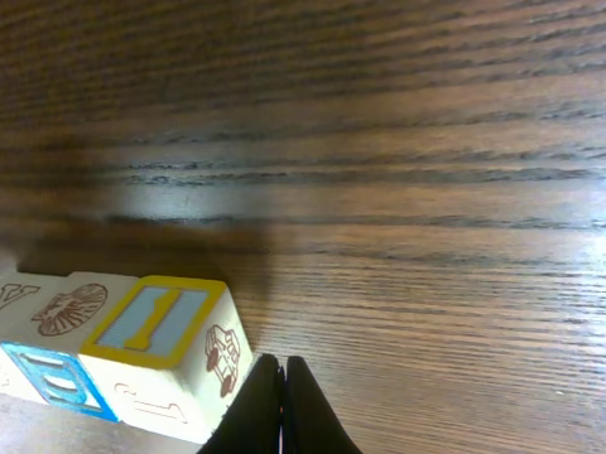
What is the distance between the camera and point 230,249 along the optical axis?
0.339 ft

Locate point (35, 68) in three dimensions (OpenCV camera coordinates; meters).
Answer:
(-0.061, -0.036, 0.090)

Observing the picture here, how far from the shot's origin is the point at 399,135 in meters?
0.075

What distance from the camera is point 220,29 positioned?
0.240ft

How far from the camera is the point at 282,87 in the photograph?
76mm

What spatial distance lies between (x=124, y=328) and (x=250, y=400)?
0.049 metres

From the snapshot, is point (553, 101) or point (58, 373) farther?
point (58, 373)

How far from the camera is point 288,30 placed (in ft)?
0.230

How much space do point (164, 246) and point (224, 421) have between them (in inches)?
2.34

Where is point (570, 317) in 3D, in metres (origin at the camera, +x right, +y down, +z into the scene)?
(0.054, 0.018, 0.086)

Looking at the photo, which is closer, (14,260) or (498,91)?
(498,91)

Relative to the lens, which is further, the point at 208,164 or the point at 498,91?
the point at 208,164

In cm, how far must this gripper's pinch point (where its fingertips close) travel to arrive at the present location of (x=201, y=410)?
2.1

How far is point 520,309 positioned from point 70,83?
0.110m

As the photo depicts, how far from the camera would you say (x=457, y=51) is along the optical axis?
2.55 inches

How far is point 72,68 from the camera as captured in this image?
0.087 meters

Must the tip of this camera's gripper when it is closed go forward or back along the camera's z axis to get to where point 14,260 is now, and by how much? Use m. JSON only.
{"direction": "forward", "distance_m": 0.044}

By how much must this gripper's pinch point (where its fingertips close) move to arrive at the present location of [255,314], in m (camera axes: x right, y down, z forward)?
(-0.008, -0.010, 0.020)

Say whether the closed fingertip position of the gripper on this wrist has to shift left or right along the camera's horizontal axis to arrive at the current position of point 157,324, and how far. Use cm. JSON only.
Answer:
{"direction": "left", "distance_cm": 3.1}

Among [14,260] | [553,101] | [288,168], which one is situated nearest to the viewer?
[553,101]

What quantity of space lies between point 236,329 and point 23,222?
7.7 cm

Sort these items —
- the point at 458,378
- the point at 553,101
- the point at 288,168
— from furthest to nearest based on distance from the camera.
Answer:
the point at 458,378 → the point at 288,168 → the point at 553,101

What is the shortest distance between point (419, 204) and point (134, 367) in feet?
0.237

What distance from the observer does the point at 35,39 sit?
0.280 feet

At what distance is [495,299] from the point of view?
0.089m

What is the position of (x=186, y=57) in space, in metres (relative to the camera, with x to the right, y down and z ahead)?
(-0.023, -0.033, 0.078)
